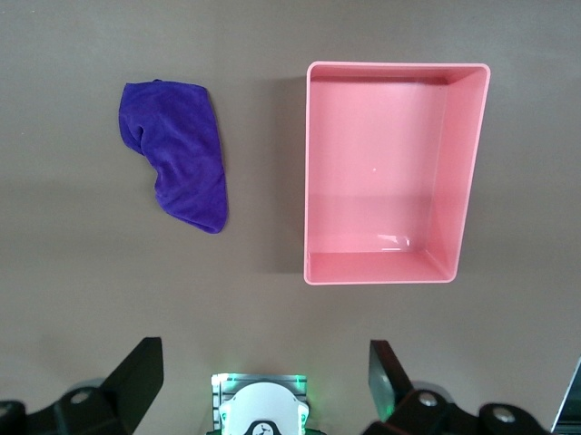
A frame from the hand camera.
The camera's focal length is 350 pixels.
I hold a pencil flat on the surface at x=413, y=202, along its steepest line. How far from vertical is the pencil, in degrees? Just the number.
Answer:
90
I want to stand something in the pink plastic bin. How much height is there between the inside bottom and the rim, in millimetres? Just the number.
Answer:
99
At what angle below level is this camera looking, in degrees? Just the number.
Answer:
71
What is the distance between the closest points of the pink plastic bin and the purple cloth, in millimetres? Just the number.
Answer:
130
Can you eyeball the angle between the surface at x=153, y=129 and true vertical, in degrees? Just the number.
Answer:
78
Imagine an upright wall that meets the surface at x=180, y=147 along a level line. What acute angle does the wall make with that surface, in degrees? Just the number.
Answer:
78
